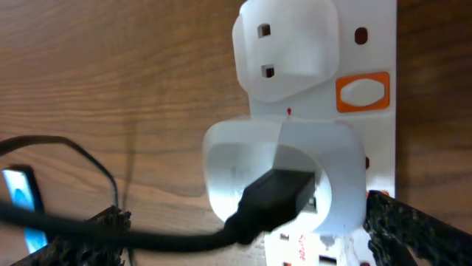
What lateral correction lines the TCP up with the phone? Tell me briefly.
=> For the phone: 28.8 centimeters to the left.
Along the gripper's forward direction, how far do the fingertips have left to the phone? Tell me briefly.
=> Close to 19.0 centimeters.
